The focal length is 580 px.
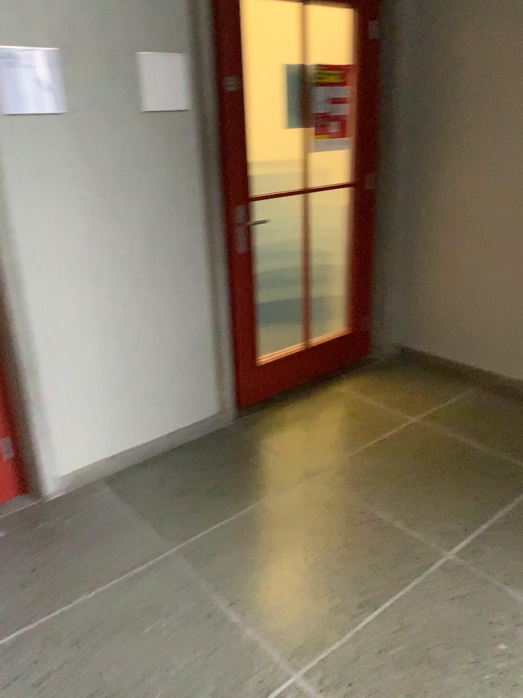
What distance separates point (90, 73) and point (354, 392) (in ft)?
6.80

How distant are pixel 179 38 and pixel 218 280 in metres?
1.03

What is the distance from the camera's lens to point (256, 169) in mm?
2832

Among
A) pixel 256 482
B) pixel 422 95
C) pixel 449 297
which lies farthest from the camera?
pixel 449 297

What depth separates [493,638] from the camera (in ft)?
5.56

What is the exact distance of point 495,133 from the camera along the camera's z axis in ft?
9.73

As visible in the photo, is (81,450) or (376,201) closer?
(81,450)

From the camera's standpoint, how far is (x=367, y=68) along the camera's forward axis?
313 cm

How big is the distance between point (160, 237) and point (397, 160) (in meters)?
1.60

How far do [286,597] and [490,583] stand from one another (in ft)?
2.19

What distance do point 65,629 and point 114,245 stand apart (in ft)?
4.63

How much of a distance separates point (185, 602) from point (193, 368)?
3.87ft

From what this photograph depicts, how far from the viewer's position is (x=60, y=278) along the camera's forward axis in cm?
227

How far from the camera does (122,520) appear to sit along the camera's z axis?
2258mm

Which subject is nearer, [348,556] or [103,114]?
[348,556]

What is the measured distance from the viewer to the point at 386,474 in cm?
251

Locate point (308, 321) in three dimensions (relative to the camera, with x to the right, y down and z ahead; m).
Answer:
(0.27, -0.11, 3.35)

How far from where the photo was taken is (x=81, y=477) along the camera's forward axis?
2.51 m

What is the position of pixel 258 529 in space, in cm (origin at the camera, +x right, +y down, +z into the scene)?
(-1, 71, 219)

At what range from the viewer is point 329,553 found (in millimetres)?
2051

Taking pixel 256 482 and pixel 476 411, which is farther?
pixel 476 411

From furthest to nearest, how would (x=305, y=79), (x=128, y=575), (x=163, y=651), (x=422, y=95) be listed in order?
(x=422, y=95) > (x=305, y=79) > (x=128, y=575) > (x=163, y=651)

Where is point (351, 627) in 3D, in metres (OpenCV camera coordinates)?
(0.27, 0.86, 1.74)
